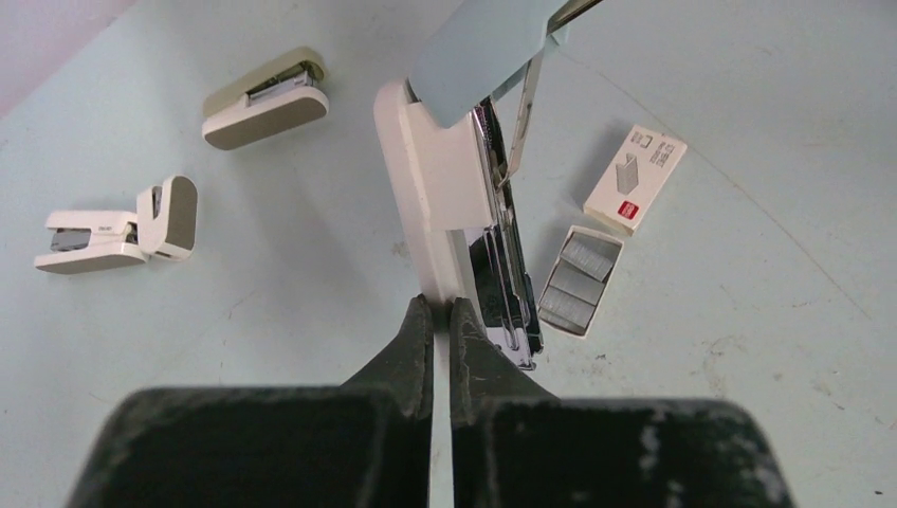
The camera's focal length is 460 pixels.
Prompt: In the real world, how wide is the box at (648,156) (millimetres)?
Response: About 30 millimetres, judging by the image.

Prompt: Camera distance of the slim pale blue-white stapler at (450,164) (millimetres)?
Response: 123 millimetres, roughly.

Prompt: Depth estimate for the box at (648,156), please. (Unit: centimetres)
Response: It's roughly 24.3 centimetres from the lens.

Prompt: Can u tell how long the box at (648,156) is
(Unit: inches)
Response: It comes to about 2.3 inches.

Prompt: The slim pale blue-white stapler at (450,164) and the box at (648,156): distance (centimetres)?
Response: Estimated: 16.3 centimetres.

